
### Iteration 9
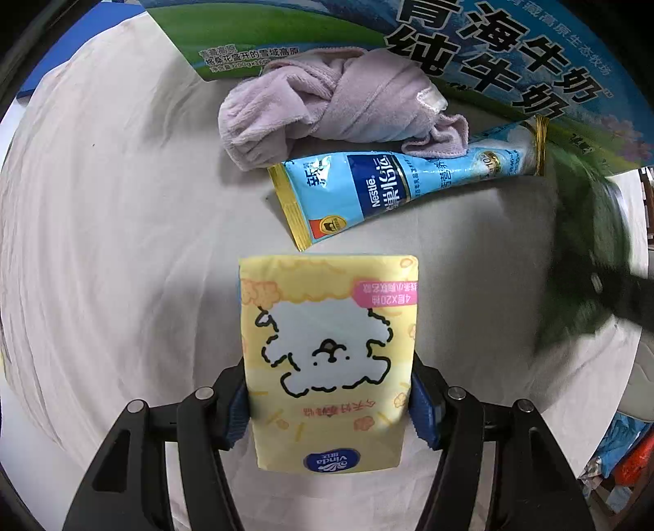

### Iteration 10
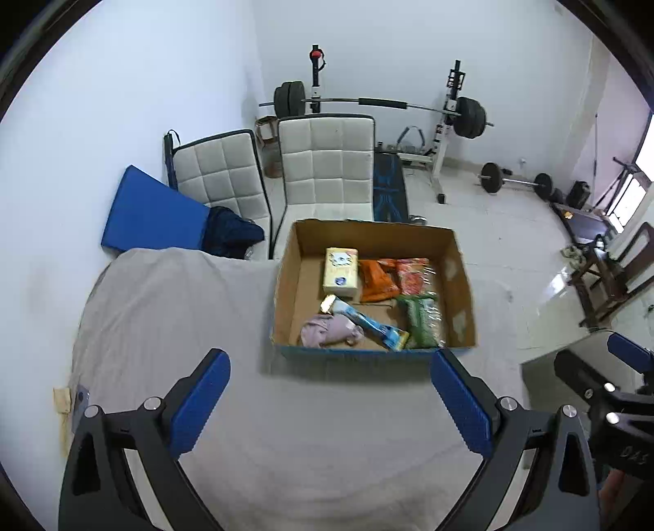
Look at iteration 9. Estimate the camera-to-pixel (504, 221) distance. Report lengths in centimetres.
12.1 cm, roughly.
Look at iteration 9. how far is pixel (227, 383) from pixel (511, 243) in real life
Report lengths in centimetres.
Roughly 16.3 cm in a straight line.
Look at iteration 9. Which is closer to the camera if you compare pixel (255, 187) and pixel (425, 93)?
That would be pixel (425, 93).
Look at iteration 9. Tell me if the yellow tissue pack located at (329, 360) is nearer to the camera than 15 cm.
Yes
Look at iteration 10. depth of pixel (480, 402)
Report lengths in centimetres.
Approximately 6.8 cm.
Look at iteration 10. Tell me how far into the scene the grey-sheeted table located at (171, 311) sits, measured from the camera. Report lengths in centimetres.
49.4 cm, roughly.
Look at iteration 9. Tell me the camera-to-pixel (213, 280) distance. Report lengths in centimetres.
About 12.6 cm.
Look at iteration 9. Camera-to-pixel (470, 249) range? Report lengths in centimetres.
Roughly 12.3 cm.
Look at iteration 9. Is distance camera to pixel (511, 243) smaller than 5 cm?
No
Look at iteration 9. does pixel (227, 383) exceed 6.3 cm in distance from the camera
Yes
